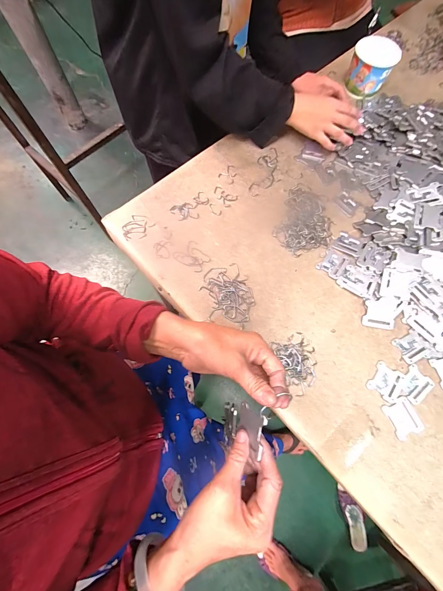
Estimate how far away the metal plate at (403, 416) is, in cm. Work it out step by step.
Endpoints: (398, 398), (418, 433)
Physical span: about 6.0 cm
Apparent span = sqrt((418 - 398)^2 + (433 - 398)^2) = 40 px
Focal length: about 260 px
Distance from the camera = focal length * physical span / apparent span = 260 * 6.0 / 40 = 39.0 cm
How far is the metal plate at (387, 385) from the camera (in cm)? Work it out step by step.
Endpoints: (368, 380), (399, 397)
Physical span: about 5.5 cm
Apparent span = sqrt((399 - 368)^2 + (397 - 380)^2) = 35 px
Distance from the camera = focal length * physical span / apparent span = 260 * 5.5 / 35 = 40.9 cm
